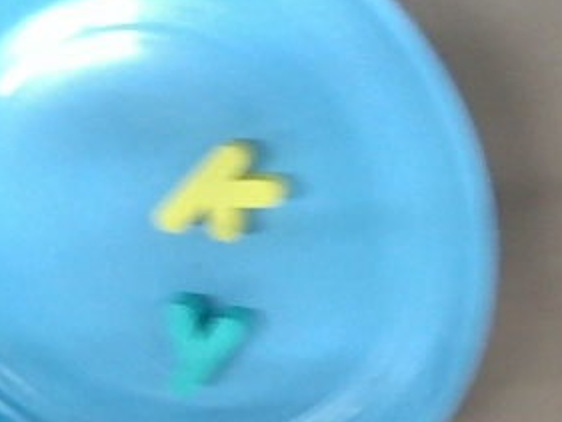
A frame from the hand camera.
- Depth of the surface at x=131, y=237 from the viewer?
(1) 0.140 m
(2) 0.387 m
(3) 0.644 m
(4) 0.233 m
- 4
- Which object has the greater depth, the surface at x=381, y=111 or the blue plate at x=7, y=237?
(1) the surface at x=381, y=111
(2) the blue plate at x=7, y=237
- 2
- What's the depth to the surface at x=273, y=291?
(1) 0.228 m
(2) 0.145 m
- 1
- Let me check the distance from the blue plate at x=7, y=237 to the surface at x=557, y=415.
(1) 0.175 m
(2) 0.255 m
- 1
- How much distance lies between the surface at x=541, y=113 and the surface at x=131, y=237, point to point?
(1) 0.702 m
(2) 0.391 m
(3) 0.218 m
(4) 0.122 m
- 4
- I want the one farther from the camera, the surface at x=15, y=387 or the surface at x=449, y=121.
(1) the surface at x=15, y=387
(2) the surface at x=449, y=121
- 1
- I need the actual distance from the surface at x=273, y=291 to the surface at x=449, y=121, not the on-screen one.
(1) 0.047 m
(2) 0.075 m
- 2
